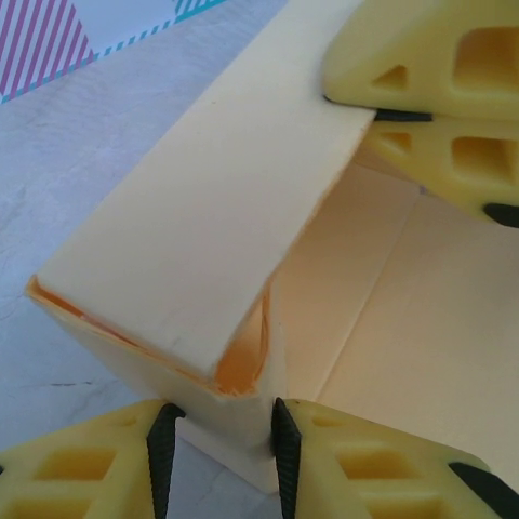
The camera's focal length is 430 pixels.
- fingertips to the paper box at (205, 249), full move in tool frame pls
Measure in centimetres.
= left by 0, up by 4, back by 1
